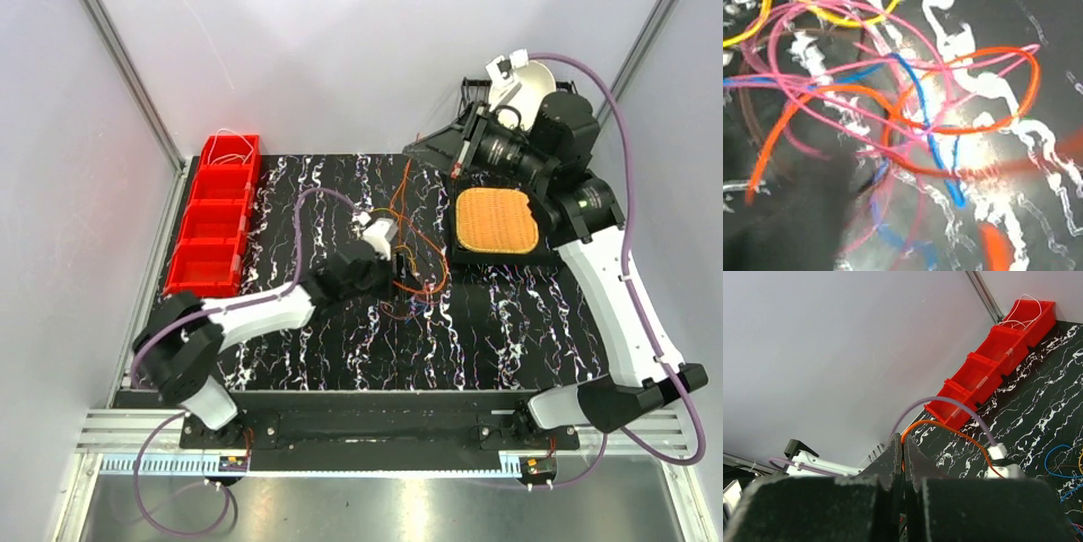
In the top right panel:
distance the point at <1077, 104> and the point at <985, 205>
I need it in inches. 3.6 inches
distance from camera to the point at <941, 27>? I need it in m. 0.292 meters
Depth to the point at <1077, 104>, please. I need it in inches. 12.9 inches
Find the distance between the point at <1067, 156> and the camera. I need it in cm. 32.1 centimeters
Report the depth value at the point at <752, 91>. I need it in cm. 25.3 centimeters
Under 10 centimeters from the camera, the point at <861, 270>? No
